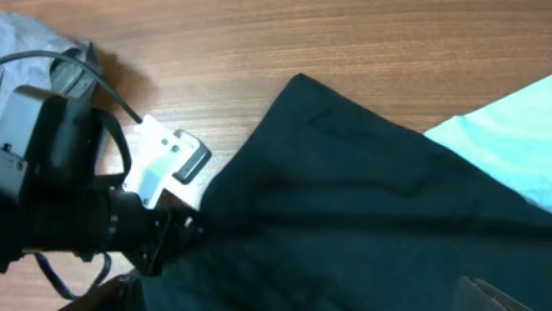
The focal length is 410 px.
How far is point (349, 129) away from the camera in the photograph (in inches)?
17.93

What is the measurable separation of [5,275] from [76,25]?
38.1cm

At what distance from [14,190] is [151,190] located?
0.363ft

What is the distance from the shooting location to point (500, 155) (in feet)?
1.270

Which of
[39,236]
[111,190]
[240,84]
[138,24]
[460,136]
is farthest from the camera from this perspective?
[138,24]

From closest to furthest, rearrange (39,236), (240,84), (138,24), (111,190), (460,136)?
(39,236), (111,190), (460,136), (240,84), (138,24)

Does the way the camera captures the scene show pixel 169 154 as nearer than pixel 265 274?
Yes

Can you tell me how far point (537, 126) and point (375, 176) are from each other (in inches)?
6.56

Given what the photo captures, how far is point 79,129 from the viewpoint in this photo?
301 mm

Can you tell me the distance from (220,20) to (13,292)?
449 millimetres

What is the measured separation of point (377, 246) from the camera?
409mm

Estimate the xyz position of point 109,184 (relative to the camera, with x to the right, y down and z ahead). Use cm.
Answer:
(-14.5, 2.5, 36.1)

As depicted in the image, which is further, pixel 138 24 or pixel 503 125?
pixel 138 24

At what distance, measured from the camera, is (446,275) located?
381 millimetres

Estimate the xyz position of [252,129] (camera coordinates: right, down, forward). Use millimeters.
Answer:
(-27, -32, 497)

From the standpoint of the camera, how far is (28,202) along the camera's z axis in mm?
294

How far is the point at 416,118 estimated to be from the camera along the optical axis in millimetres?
435

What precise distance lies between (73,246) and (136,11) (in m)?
0.417

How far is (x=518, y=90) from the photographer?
40.8 cm

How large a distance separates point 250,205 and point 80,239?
0.188 m

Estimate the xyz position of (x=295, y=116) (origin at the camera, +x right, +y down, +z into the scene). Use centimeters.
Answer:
(2.4, -4.6, 48.0)

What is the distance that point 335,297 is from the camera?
1.341ft

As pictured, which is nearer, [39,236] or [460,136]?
[39,236]
